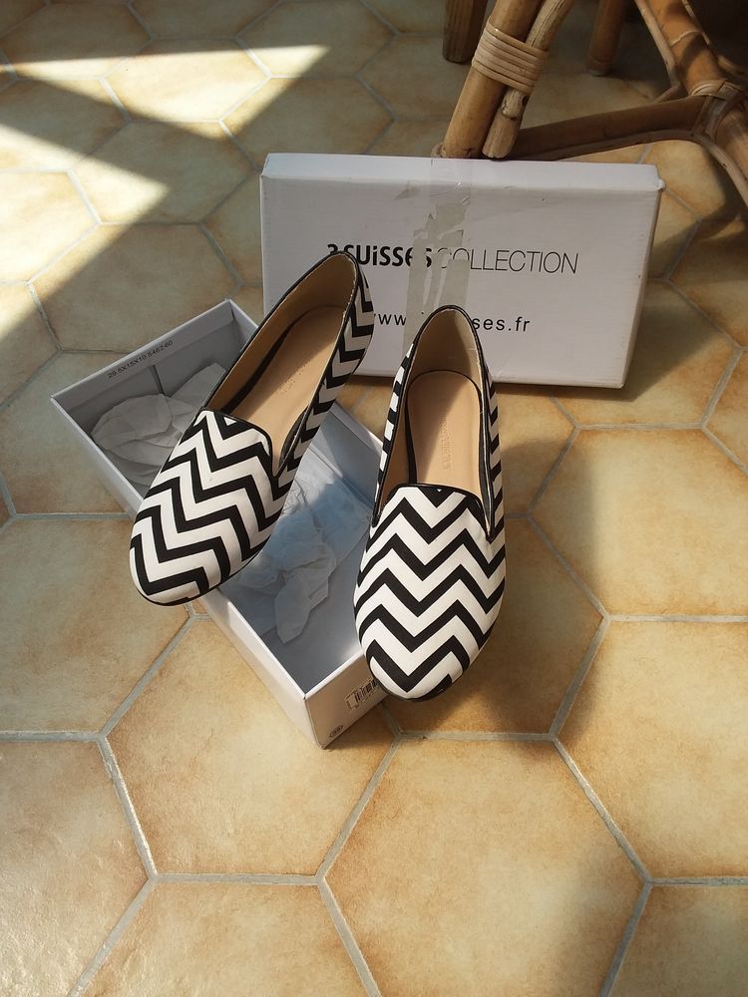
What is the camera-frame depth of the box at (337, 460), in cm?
58.8
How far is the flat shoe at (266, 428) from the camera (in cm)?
52.1
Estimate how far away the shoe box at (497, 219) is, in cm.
66.3
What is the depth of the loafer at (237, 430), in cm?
52.1
